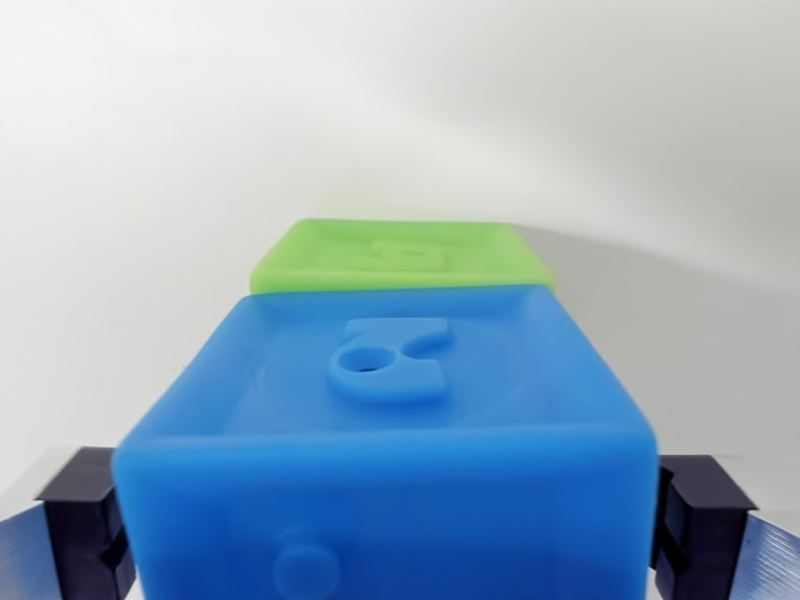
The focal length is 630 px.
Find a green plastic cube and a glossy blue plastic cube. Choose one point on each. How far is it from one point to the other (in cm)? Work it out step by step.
Green plastic cube: pixel (400, 256), depth ≈ 12.9 cm
Glossy blue plastic cube: pixel (388, 463), depth ≈ 6.4 cm
Difference across the image ≈ 2.6 cm
Depth difference = 12.9 − 6.4 = 6.5 cm
Distance = √(difference across the image² + depth difference²) = √(2.6² + 6.5²) = 7.0 cm
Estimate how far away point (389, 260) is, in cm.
12.5
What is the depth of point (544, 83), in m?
0.15
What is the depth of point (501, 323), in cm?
9.9
